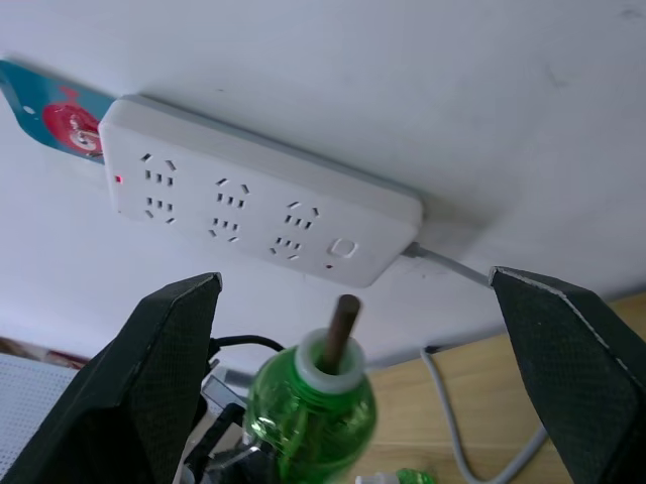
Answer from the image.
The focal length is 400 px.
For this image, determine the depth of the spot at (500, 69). approx. 170 millimeters
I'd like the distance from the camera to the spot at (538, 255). approx. 285 millimeters
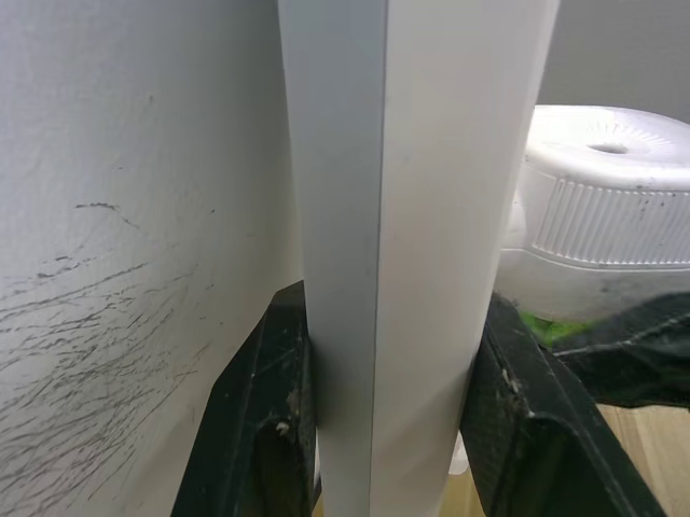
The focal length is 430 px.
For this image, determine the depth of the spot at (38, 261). approx. 64 millimeters
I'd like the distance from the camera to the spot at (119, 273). approx. 79 millimeters
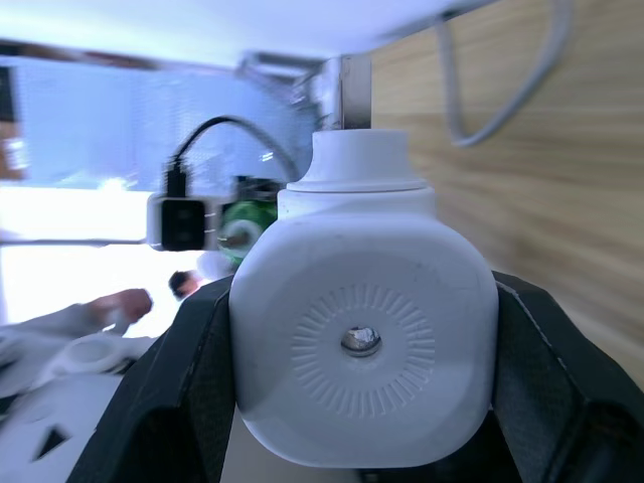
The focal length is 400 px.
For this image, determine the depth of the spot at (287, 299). approx. 79 millimeters
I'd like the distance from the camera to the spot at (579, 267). approx. 290 millimeters
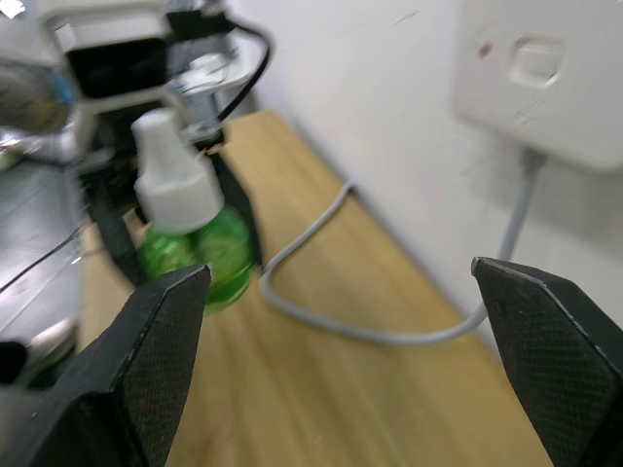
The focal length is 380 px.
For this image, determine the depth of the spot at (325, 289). approx. 353 millimeters
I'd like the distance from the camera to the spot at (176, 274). approx. 91 millimeters
